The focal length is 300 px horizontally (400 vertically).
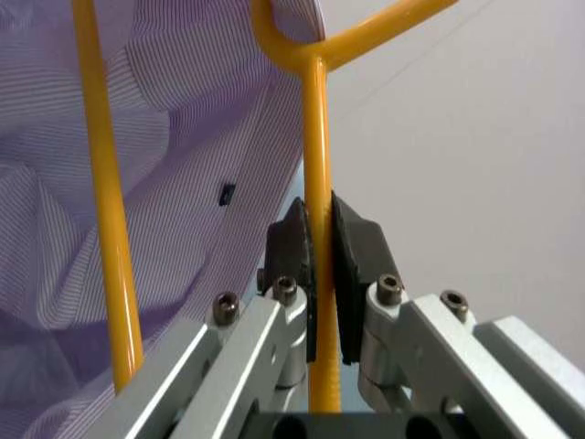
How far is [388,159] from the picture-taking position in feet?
2.172

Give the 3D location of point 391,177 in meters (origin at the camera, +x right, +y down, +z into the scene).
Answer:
(0.229, -0.072, 0.655)

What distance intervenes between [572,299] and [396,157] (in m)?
0.387

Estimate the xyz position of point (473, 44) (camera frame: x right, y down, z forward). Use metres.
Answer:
(0.415, -0.297, 0.652)

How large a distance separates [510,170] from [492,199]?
6.0 centimetres

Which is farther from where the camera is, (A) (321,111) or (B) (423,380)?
(A) (321,111)

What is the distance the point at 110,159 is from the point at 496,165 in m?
0.708

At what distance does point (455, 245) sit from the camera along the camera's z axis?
610 millimetres

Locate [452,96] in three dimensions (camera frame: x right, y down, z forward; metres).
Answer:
(0.364, -0.207, 0.649)

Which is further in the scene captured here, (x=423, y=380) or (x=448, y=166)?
(x=448, y=166)

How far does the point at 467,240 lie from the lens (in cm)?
60.7

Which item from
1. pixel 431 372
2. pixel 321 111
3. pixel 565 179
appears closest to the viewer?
pixel 431 372

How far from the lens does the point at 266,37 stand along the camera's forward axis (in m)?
0.137

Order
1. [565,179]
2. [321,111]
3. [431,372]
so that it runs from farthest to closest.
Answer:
[565,179] → [321,111] → [431,372]

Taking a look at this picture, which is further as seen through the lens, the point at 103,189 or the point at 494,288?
the point at 494,288

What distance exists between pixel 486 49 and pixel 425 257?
37.4 centimetres

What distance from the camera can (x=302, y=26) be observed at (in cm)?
13.2

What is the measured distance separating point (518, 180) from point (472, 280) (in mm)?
183

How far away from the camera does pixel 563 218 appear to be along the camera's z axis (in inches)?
22.60

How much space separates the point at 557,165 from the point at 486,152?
5.09 inches

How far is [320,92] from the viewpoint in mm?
126

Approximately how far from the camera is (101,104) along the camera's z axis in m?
0.138

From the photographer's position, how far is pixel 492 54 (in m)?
0.640
